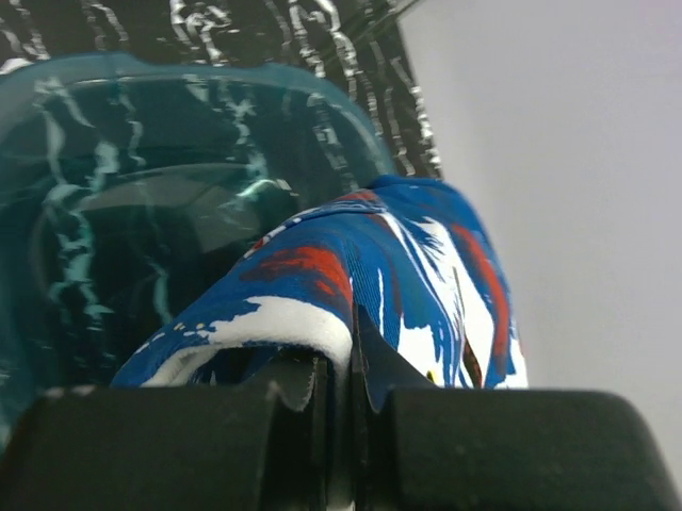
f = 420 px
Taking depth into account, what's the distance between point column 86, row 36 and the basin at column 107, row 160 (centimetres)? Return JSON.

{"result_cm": 8.1}

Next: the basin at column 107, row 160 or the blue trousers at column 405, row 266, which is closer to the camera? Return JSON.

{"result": "blue trousers"}

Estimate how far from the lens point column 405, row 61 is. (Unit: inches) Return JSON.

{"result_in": 19.0}

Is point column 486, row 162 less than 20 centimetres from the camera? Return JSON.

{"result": false}

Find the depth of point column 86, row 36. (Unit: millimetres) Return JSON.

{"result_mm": 260}

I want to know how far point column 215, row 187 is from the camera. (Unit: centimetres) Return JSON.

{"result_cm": 30.2}

